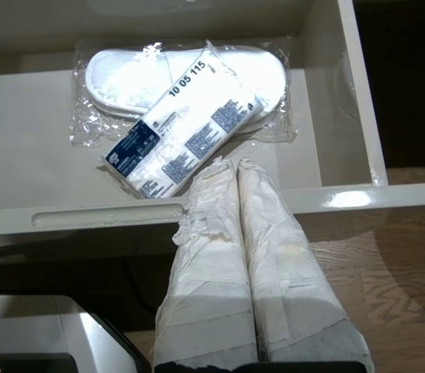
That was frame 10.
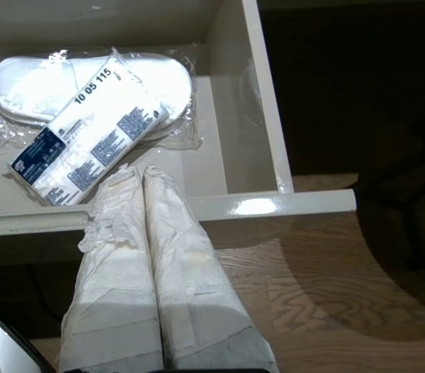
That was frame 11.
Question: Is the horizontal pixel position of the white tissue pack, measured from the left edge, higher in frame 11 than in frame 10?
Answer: no

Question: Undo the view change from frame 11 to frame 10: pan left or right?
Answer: right

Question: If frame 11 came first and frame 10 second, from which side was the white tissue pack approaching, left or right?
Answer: left

